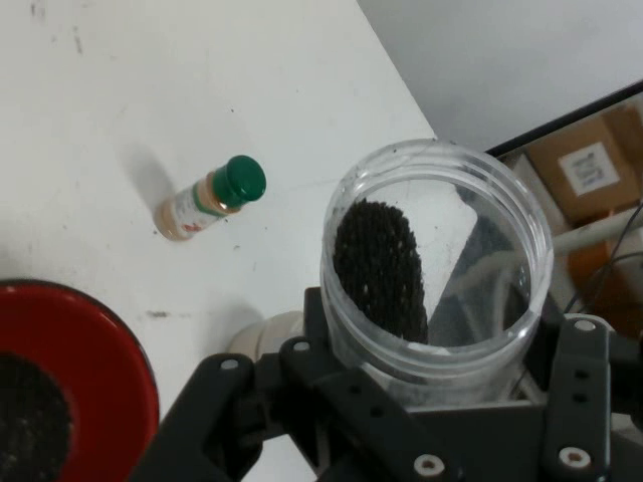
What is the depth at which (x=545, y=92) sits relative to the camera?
1.071 meters

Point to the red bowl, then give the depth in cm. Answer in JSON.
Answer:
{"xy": [101, 351], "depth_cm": 38.3}

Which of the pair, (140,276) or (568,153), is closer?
(140,276)

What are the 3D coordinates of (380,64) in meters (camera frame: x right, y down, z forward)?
(0.082, -0.249, 0.863)

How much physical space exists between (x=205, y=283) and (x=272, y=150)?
18.4cm

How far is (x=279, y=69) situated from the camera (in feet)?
2.255

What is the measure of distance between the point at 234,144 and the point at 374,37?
1.237 ft

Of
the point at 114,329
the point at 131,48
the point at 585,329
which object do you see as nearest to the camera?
the point at 585,329

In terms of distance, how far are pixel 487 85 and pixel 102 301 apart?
0.841 metres

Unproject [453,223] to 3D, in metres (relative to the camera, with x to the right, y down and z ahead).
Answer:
(0.040, -0.005, 0.185)

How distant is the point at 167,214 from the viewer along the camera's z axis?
0.489 m

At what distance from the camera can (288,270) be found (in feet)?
1.951

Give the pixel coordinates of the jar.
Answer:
(440,162)

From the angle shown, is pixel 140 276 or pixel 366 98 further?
pixel 366 98

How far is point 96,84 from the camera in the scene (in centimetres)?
50.0

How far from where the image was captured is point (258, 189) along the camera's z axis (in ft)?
1.477

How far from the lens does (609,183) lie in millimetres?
1385

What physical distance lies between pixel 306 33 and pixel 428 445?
0.715 meters

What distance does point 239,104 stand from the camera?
2.034 feet
